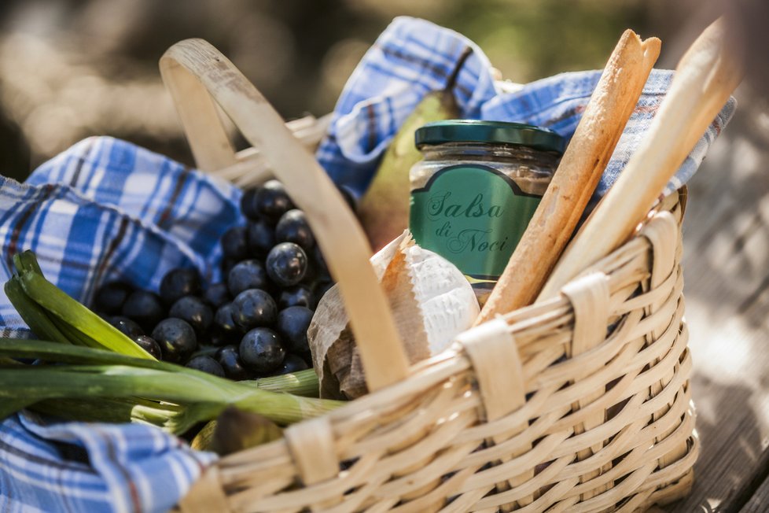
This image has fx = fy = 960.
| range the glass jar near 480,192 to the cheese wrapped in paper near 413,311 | 2.6 inches |
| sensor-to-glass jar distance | 16.8 inches |
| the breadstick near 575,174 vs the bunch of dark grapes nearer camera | the breadstick |
